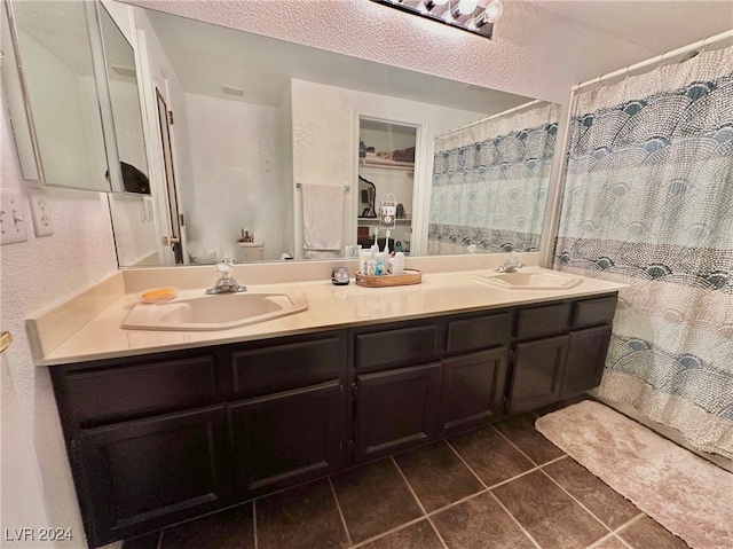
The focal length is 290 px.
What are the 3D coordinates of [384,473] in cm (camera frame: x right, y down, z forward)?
(8, 93, 137)

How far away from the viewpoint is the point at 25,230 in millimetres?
691

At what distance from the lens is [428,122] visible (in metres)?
1.66

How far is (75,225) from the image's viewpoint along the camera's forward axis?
3.01ft

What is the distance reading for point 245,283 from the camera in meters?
1.40

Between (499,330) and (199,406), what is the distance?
4.06 feet

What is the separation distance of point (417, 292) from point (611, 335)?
1309mm

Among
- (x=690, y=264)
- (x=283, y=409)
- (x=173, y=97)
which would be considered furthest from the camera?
(x=690, y=264)

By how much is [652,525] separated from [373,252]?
1612 mm

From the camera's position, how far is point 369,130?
1.52 metres

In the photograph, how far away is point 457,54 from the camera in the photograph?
1587 mm

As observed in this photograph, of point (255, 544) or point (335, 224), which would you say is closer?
point (255, 544)

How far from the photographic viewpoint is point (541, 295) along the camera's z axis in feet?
4.76

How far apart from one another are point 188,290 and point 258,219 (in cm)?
44

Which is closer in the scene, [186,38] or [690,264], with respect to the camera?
[186,38]

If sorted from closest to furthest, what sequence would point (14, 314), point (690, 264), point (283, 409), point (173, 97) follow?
1. point (14, 314)
2. point (283, 409)
3. point (173, 97)
4. point (690, 264)

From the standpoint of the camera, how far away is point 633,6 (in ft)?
5.16

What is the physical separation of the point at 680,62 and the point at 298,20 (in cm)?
188

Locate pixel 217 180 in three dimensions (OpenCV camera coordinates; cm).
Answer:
(-66, -42, 130)

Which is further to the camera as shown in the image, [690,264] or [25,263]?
[690,264]

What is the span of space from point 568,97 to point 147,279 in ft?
8.71

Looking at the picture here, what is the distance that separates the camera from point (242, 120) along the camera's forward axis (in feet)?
4.24

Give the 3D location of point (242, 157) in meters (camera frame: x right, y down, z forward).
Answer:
(-0.56, -0.52, 1.31)
